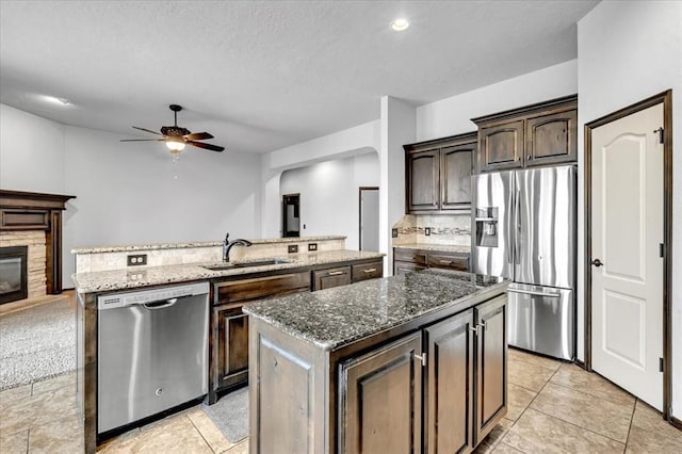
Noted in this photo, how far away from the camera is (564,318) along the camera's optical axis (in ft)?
9.66

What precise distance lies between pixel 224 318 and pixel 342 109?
3.58 metres

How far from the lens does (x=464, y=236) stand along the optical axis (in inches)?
175

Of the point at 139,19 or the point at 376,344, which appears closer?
the point at 376,344

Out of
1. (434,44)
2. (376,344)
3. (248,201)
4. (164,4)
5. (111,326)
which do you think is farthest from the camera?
(248,201)

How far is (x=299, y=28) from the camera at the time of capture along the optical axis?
9.18 ft

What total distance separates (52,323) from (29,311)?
0.90 meters

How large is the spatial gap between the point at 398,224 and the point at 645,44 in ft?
9.48

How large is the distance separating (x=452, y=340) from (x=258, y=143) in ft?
20.9

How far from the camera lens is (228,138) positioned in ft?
21.4

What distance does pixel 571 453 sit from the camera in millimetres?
1788

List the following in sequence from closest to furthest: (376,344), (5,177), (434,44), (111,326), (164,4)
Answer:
(376,344), (111,326), (164,4), (434,44), (5,177)

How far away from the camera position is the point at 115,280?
1.93 meters

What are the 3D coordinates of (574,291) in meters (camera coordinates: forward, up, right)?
(2.91, -0.57, 2.08)

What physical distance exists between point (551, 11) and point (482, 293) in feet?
8.07

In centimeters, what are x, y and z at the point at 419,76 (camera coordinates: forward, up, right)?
(375, 173, 90)

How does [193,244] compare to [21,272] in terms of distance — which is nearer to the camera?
[193,244]

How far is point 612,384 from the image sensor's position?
99.0 inches

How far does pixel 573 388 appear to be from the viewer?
2.48 metres

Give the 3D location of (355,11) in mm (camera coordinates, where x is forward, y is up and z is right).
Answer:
(2574, 1703, 114)

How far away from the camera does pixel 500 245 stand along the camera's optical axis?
337 centimetres

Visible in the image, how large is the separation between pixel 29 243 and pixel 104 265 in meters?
4.12

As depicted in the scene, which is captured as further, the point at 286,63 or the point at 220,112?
the point at 220,112
